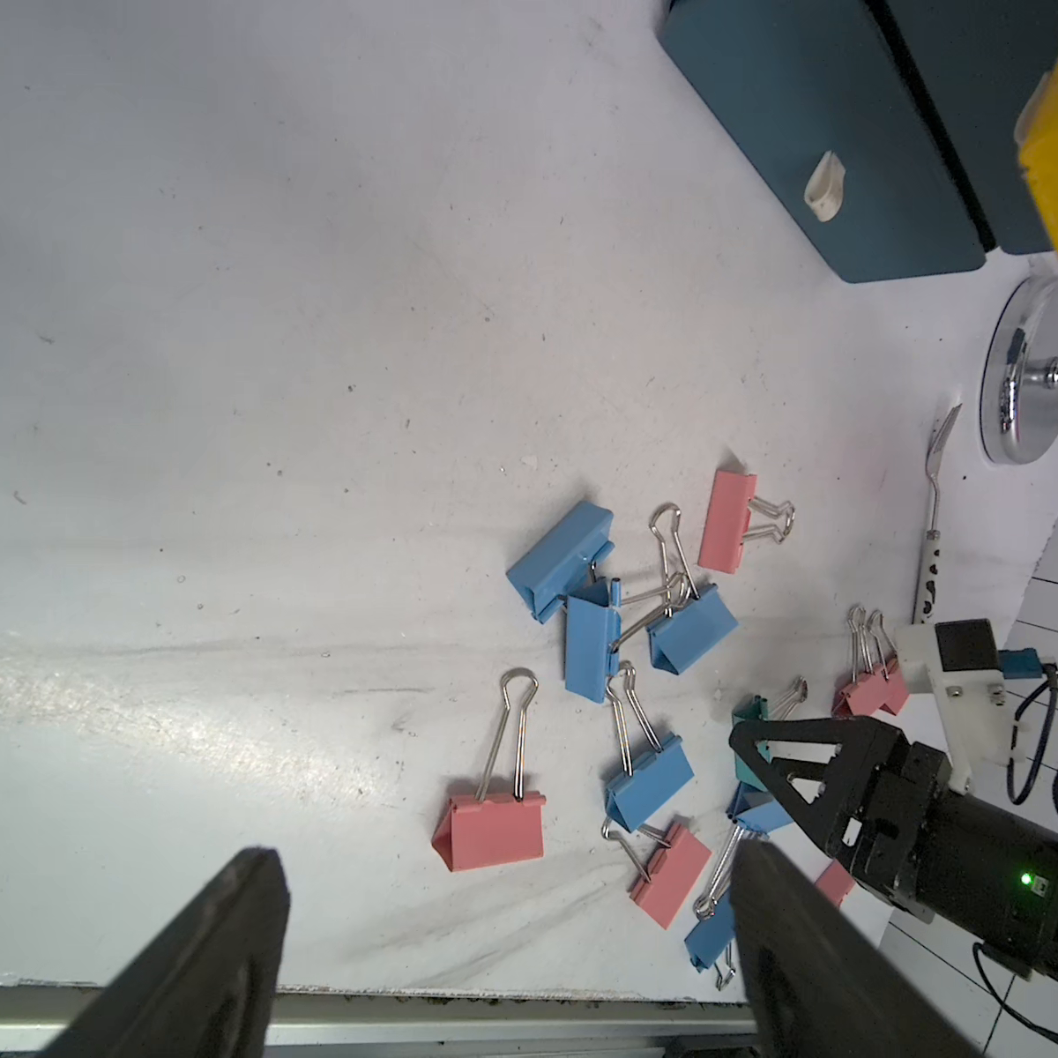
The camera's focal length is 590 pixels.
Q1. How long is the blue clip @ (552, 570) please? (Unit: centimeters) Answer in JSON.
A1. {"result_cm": 5}

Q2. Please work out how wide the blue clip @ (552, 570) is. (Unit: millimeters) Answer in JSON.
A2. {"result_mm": 29}

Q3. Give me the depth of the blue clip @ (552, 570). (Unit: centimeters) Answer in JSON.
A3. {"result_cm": 26}

